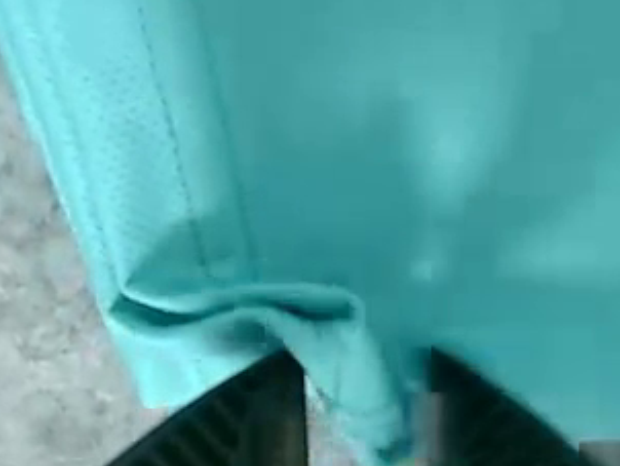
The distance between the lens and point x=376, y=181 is 12.6 cm.
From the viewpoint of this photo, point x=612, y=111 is 12.1 cm away.
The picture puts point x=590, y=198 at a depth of 12.7 cm.
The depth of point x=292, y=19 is 11.5 cm.
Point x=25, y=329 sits 15.3 cm from the camera.
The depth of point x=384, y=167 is 12.5 cm.
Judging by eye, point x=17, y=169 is 13.3 cm from the camera.
